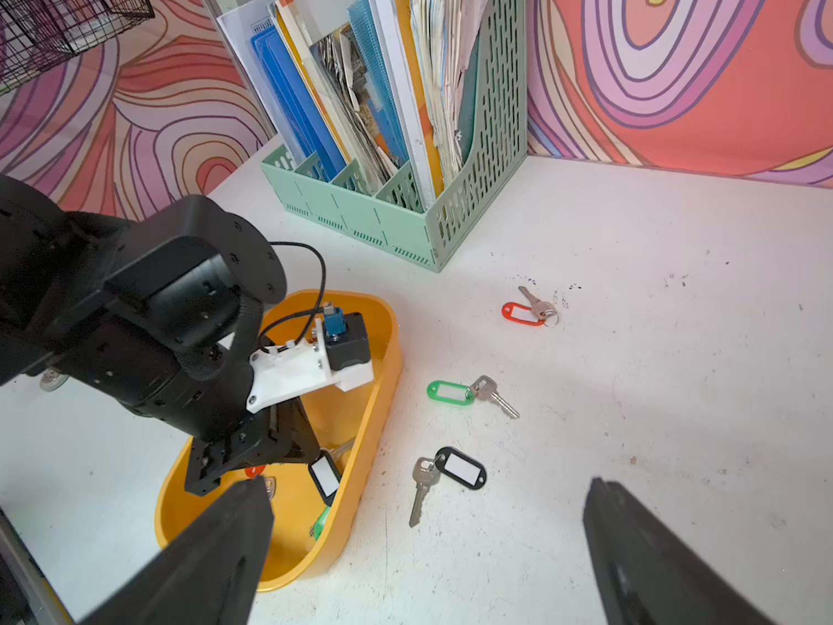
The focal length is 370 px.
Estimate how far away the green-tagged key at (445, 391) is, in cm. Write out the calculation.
Physical size ~ 4.9 cm
Edge pixels: (427, 388), (474, 397)
Size in the image = sqrt((474 - 427)**2 + (397 - 388)**2) = 48 px
Depth = focal length * physical size / size in the image = 370 * 4.9 / 48 = 37.8 cm
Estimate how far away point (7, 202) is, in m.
0.180
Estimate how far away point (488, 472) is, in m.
0.332
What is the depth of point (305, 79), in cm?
46.8
